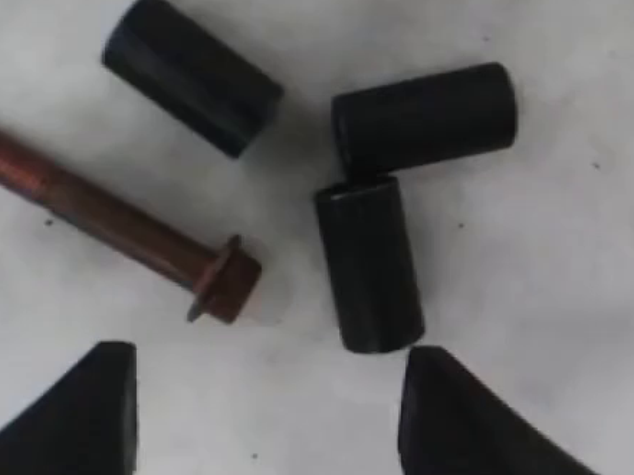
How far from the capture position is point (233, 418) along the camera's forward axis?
0.167 metres

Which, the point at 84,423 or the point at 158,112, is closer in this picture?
the point at 84,423

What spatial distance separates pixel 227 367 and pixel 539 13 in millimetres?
104

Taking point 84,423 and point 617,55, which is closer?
point 84,423

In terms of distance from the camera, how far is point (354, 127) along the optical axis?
14.2cm

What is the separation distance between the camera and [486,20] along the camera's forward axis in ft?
0.507

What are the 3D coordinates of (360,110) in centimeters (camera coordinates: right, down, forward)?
(0.9, -2.5, 14.1)

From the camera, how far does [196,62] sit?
5.41 inches

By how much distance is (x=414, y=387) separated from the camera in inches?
4.44

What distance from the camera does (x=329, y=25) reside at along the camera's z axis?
5.99 inches

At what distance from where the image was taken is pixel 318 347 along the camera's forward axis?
165 mm

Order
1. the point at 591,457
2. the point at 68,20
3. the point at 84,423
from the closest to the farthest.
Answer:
the point at 84,423 → the point at 68,20 → the point at 591,457

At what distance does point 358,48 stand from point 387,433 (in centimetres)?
8.9

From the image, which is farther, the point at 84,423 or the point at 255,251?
the point at 255,251

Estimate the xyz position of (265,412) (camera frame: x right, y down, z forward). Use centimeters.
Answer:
(-1.2, 4.1, 16.7)

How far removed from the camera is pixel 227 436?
0.167 metres

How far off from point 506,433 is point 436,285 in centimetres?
7.6

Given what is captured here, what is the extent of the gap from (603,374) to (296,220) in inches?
3.10

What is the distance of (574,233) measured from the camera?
6.47 inches

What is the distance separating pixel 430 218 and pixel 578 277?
36 mm

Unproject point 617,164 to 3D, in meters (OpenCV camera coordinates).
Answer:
(0.066, -0.016, 0.162)

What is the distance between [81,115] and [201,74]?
0.107 feet

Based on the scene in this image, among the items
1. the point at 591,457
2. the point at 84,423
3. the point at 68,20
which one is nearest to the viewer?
the point at 84,423
